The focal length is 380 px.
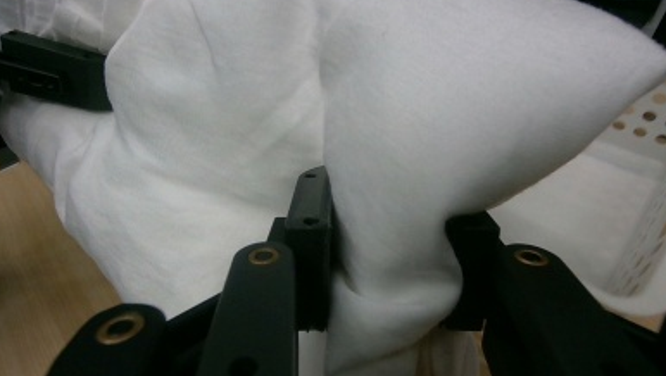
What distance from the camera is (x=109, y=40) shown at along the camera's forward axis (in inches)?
5.77

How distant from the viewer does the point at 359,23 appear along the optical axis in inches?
3.40

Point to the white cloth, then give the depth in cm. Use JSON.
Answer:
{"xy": [394, 233], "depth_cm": 7.7}

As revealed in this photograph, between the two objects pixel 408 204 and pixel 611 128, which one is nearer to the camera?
pixel 408 204

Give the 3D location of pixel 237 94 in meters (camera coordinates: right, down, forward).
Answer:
(-0.029, -0.029, 0.114)

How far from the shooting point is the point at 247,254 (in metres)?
0.072

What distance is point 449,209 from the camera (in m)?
0.074

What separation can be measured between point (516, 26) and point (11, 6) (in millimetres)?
190

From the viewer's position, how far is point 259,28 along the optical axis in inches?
4.22

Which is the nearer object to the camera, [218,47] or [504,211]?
[218,47]

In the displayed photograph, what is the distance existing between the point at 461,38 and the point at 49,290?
0.360 metres

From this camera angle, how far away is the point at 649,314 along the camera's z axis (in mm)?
154

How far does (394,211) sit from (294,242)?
21 mm

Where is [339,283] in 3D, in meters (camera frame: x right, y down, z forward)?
(0.001, 0.021, 0.084)

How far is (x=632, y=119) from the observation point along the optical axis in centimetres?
29.1

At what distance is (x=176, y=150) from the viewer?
4.92 inches

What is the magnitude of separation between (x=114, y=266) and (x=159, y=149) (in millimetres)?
42
